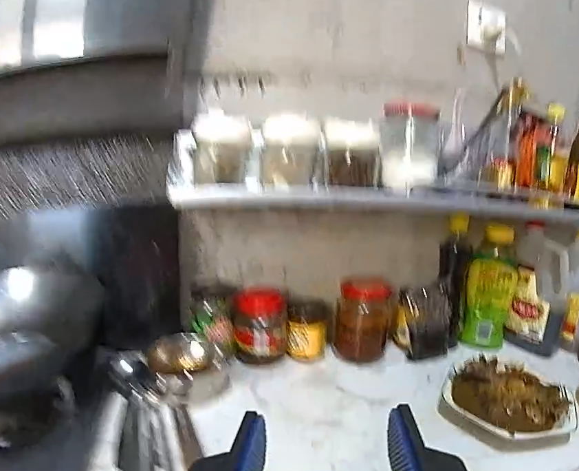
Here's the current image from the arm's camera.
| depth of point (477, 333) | 74 centimetres |
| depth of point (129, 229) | 65 centimetres |
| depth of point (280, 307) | 67 centimetres |
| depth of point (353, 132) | 59 centimetres |
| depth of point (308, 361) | 69 centimetres |
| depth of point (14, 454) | 39 centimetres |
